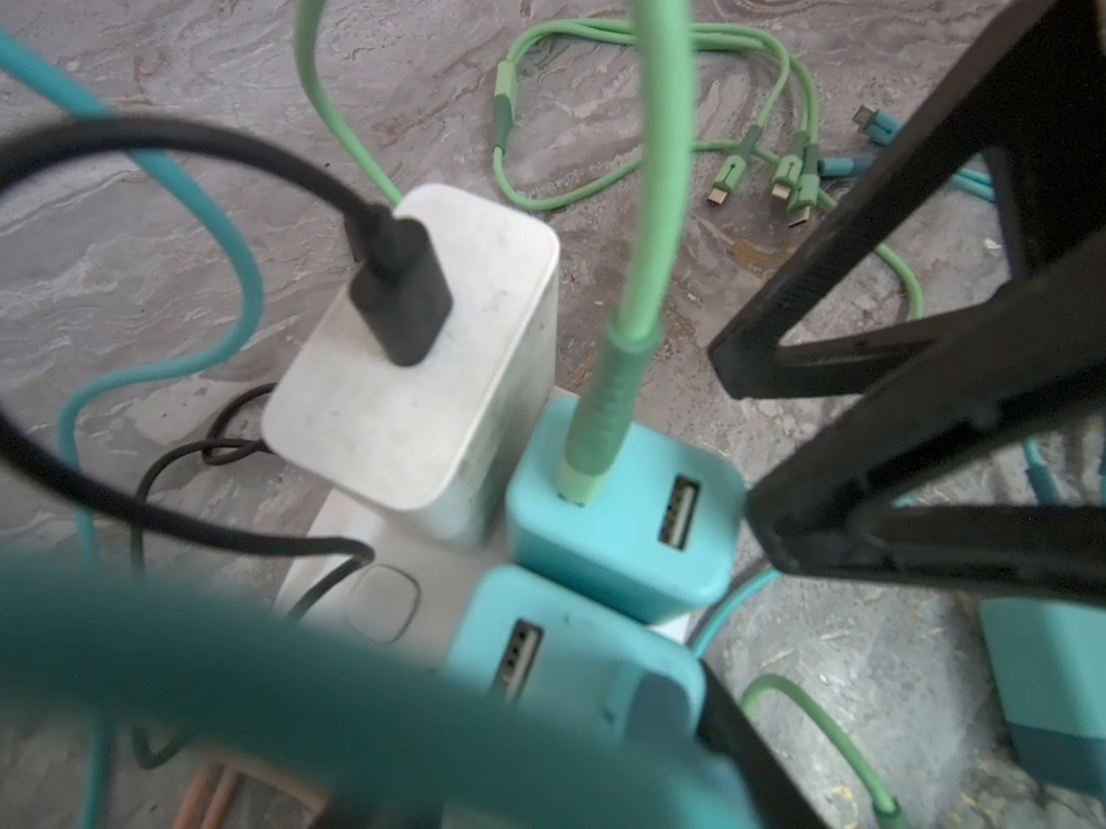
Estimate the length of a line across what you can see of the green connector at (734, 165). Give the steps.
Physical size ≈ 3.8 cm
Endpoints: (713, 202), (759, 125)
Size in the image = √((759 − 713)² + (202 − 125)²) = 90 px
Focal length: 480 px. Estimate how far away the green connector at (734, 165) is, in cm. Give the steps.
Distance = focal length × physical size ÷ size in the image = 480 × 3.8 ÷ 90 = 20.3 cm
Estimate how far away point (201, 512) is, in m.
0.151
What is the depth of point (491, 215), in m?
0.088
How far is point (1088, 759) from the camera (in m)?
0.121
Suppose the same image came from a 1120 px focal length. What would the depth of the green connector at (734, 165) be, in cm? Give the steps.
Distance = focal length × physical size ÷ size in the image = 1120 × 3.8 ÷ 90 = 47.3 cm
